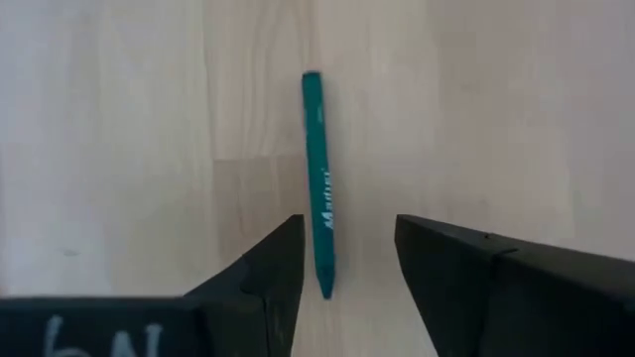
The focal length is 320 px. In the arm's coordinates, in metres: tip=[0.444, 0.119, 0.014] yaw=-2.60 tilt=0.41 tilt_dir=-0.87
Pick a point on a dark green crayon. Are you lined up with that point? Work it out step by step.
Dark green crayon: pixel (319, 183)
Spot straight below the gripper: (344, 226)
Gap right in the image ≈ -0.010 m
Gap up in the image ≈ 0.018 m
Image right, in the arm's axes = (cos(yaw), sin(yaw)) = (cos(-2.60), sin(-2.60)) = (-0.857, -0.516)
Image up, in the arm's axes = (-sin(yaw), cos(yaw)) = (0.516, -0.857)
Move = gap right × image right + gap up × image up = -0.010 × (-0.857, -0.516) + 0.018 × (0.516, -0.857) = (0.018, -0.010) m
Goal = tip + move = (0.444, 0.119) + (0.018, -0.010) = (0.462, 0.109) m
Distance to move = √(0.018² + (-0.010)²) = 0.021 m
Lined up (within 0.02 m)? 0.021 ≥ 0.02, so no
